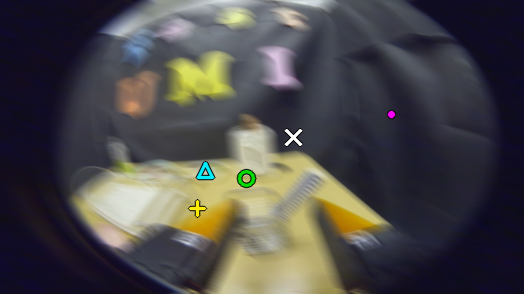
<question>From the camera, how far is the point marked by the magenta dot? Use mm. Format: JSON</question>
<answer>{"value_mm": 438}</answer>
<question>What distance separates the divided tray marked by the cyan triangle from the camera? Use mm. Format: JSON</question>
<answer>{"value_mm": 551}</answer>
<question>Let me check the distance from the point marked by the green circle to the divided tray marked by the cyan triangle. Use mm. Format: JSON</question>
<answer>{"value_mm": 199}</answer>
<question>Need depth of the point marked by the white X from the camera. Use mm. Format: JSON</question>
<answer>{"value_mm": 798}</answer>
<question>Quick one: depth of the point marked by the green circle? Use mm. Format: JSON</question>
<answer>{"value_mm": 462}</answer>
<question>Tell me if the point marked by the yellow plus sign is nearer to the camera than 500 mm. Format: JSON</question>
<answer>{"value": true}</answer>
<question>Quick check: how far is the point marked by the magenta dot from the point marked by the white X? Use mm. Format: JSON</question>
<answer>{"value_mm": 538}</answer>
